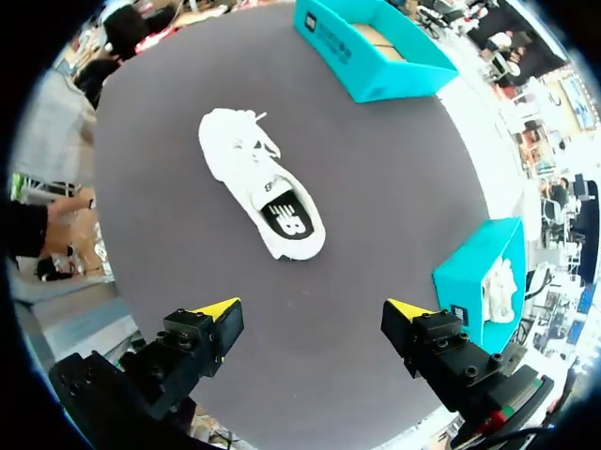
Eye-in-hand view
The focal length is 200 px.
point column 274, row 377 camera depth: 32 cm
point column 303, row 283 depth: 33 cm
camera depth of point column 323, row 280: 34 cm
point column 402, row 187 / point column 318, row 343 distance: 35 cm
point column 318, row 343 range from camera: 34 cm
